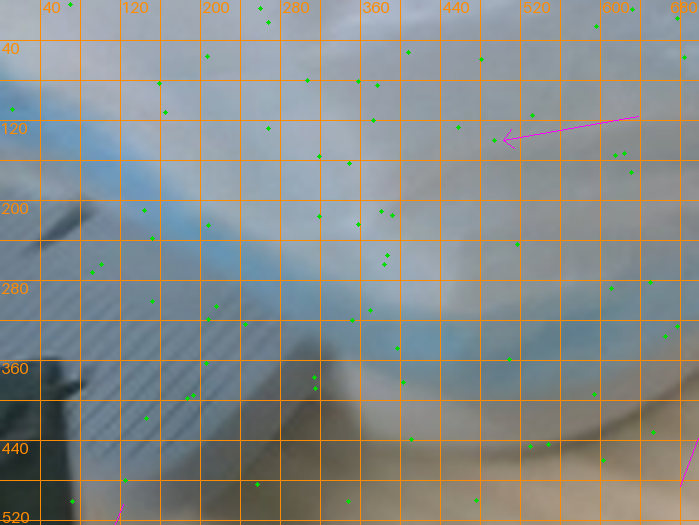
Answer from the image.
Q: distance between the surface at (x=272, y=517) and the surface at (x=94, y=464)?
0.036 meters
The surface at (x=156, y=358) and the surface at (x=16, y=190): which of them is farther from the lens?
the surface at (x=16, y=190)
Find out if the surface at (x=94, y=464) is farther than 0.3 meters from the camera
no
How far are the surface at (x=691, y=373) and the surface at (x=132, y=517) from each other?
0.092 meters
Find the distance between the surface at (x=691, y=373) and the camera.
0.165 meters
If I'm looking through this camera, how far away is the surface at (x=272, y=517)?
0.161 meters
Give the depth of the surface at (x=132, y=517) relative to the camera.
0.165 meters
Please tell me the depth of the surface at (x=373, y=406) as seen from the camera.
0.160 meters
